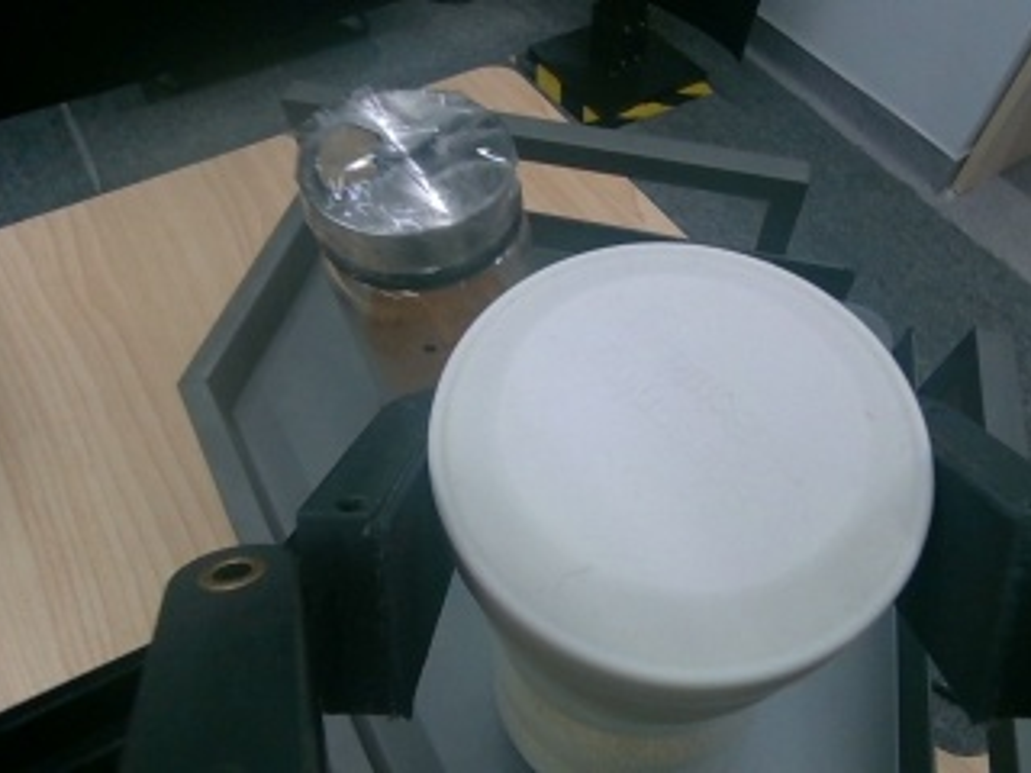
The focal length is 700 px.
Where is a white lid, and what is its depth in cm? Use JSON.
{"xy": [681, 449], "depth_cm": 8.6}
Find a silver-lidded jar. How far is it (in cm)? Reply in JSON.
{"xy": [407, 165], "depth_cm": 18.6}
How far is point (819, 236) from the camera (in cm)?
159.4
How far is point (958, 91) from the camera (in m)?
1.61
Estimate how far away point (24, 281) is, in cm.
50.7
